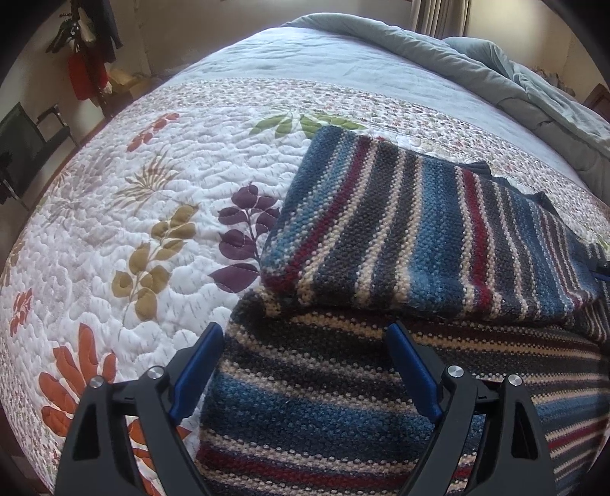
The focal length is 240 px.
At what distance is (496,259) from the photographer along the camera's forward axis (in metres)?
0.132

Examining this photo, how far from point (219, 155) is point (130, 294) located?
160 mm

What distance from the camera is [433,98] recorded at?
1.247 feet

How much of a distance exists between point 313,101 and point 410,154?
0.198m

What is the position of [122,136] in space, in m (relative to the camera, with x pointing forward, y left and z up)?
(0.268, 0.314, 0.210)

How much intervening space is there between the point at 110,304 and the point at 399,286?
0.200m

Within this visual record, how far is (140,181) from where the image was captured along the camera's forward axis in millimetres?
200

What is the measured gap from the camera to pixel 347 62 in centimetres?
47.4

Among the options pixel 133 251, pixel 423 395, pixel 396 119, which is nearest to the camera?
pixel 423 395

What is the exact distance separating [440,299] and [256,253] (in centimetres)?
12.0

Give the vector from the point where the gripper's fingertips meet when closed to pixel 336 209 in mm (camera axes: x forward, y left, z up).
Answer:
(26, -22, 69)

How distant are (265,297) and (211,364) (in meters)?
0.046

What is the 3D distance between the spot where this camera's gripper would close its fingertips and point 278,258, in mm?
38

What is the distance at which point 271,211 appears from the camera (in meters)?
0.176

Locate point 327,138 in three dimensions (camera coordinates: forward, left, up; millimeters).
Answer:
(203, -21, 116)

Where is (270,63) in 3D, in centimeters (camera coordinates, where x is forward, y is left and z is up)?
(45.0, 8.9, 51.4)

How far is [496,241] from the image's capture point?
0.461ft

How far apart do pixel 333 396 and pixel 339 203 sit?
0.123m

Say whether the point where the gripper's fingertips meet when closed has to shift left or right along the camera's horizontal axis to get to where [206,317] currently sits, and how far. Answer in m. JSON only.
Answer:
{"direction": "left", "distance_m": 0.061}

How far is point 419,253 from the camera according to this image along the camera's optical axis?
138 millimetres

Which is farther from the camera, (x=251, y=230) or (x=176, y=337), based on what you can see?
(x=251, y=230)

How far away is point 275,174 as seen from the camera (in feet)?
0.653

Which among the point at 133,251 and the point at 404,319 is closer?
the point at 404,319

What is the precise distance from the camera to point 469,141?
27.7 centimetres

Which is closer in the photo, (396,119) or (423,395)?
(423,395)

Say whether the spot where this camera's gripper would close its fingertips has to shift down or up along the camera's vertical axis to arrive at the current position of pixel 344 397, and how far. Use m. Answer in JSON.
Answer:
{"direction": "down", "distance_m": 0.038}

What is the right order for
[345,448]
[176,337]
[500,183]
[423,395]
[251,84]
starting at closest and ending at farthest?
[423,395], [345,448], [176,337], [500,183], [251,84]
